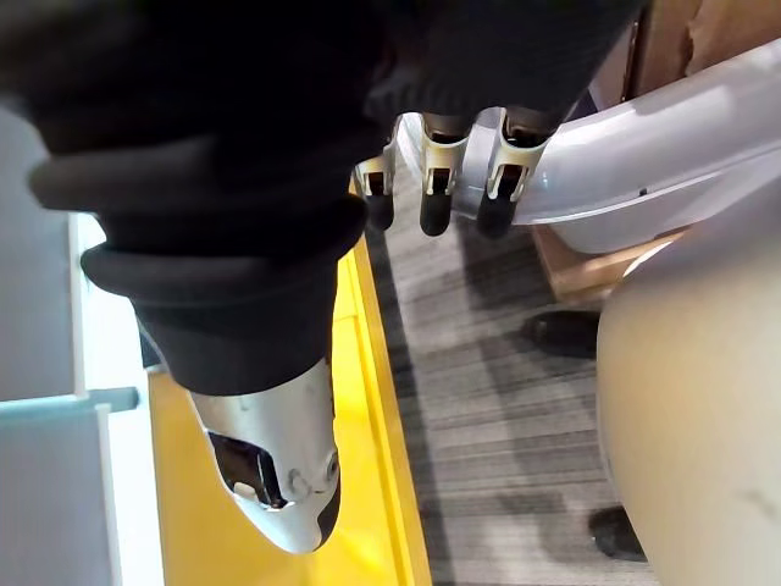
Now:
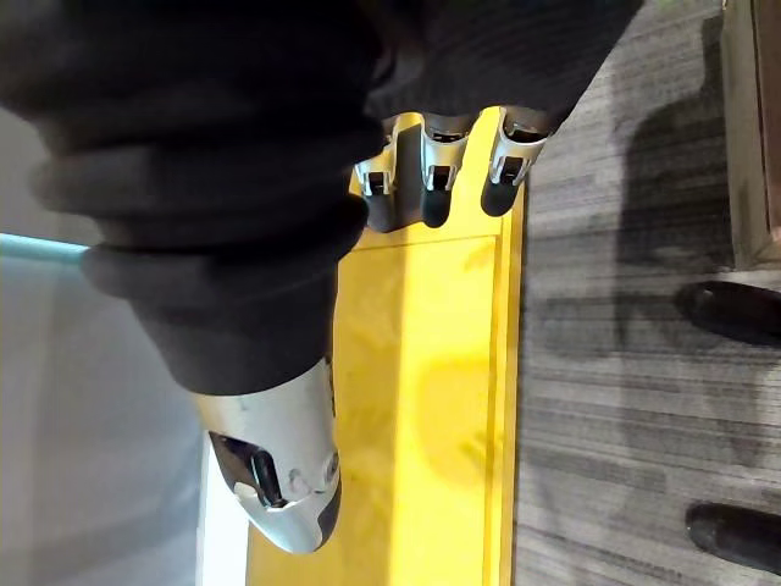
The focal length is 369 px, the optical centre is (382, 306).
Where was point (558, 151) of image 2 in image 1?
[405, 226]
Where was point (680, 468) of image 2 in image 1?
[570, 483]
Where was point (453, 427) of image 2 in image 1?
[354, 510]
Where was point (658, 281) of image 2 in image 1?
[506, 320]
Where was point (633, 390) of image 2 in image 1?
[515, 420]
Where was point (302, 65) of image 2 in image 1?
on the gripper
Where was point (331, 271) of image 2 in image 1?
on the gripper
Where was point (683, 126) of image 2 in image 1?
hidden
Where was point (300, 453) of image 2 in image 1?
on the gripper
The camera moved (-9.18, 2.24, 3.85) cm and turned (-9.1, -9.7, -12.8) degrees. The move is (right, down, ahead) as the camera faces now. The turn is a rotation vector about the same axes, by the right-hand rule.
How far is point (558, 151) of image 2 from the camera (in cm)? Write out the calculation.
In image 1: (405, 226)
Lens distortion: small
Corrected for the turn = (405, 226) rotated by (9.1, 9.7, 12.8) degrees = (497, 174)
Disparity in x = 497 - 558 = -61 px
Pixels from centre = 497 - 382 = 115 px
Depth = (focal length · move right - pixels from centre · move ahead) / disparity = (369 · (-9.18) - 115 · 3.85) / (-61) = (-3387.42 - 442.75) / (-61) = -3830.17 / (-61) = 62.8 cm
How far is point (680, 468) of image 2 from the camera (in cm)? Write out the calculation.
In image 1: (570, 483)
Lens distortion: small
Corrected for the turn = (570, 483) rotated by (9.1, 9.7, 12.8) degrees = (598, 473)
Disparity in x = 598 - 680 = -82 px
Pixels from centre = 598 - 382 = 216 px
Depth = (focal length · move right - pixels from centre · move ahead) / disparity = (369 · (-9.18) - 216 · 3.85) / (-82) = (-3387.42 - 831.6) / (-82) = -4219.02 / (-82) = 51.5 cm
